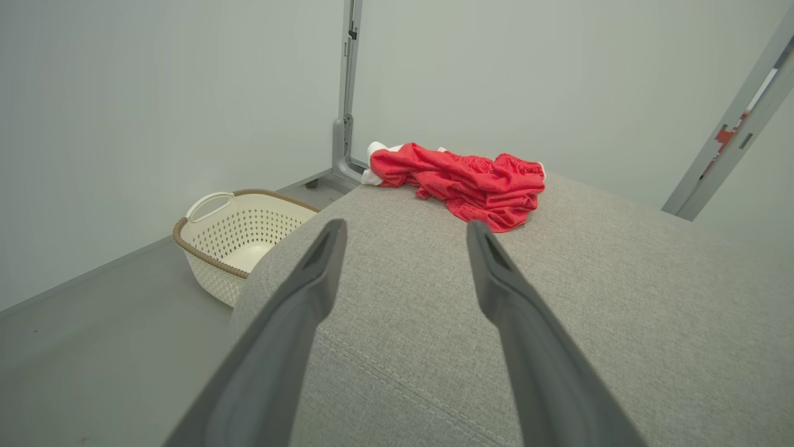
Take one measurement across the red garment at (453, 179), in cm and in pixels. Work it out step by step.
Physical size ≈ 21.2 cm
Endpoints: (371, 155), (536, 203)
Apparent size = √((536 - 371)² + (203 - 155)²) = 172 px
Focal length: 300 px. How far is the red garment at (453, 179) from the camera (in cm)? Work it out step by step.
Distance = focal length · physical size / apparent size = 300 · 21.2 / 172 = 37.0 cm
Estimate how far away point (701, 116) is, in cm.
63.6
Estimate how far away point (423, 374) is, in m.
0.22
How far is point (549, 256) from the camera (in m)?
0.32
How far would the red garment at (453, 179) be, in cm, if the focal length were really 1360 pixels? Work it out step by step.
Distance = focal length · physical size / apparent size = 1360 · 21.2 / 172 = 167.6 cm
